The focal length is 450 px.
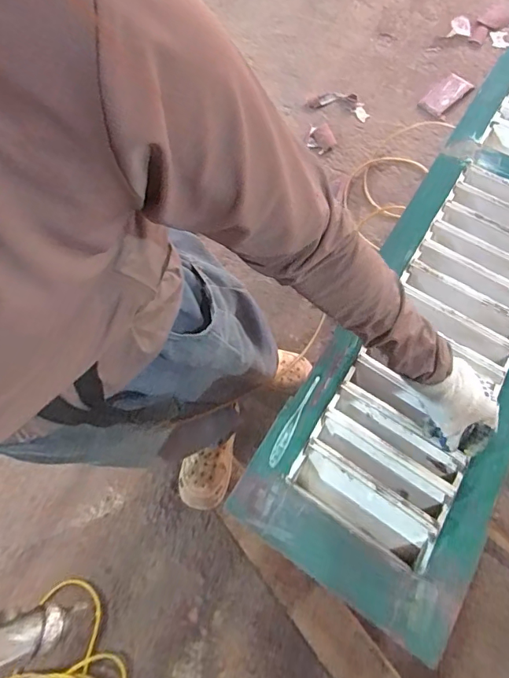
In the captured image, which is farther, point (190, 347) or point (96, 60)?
point (190, 347)

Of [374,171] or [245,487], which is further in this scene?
[374,171]

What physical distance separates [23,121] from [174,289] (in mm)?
336

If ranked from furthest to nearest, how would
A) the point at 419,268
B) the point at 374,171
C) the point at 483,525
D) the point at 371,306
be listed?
the point at 374,171 → the point at 419,268 → the point at 483,525 → the point at 371,306

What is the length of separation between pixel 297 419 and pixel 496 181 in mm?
466

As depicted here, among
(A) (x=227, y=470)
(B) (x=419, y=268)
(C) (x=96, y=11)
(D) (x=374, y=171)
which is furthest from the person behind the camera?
(D) (x=374, y=171)

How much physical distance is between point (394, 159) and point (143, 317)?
1.254m

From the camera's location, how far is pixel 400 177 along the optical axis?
4.579 ft

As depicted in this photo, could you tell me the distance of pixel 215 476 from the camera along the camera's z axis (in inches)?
46.93

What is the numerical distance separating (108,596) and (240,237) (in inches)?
47.75

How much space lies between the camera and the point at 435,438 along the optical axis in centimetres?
56.4

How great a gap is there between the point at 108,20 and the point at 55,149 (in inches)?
2.31

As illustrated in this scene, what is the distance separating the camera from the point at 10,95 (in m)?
0.161

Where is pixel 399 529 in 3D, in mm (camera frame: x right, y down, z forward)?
(176, 213, 574)

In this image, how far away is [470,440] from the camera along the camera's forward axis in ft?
1.791

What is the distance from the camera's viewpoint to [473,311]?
1.932 ft

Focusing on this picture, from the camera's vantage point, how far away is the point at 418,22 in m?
1.558

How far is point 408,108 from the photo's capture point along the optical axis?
145.1 cm

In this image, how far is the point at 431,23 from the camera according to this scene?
1536mm

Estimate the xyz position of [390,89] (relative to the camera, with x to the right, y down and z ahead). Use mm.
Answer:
(509, -945, 1479)

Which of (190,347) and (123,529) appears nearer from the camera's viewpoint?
(190,347)

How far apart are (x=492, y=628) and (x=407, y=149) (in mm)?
1326

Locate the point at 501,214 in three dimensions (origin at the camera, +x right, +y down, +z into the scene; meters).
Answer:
(0.374, -0.186, 0.605)
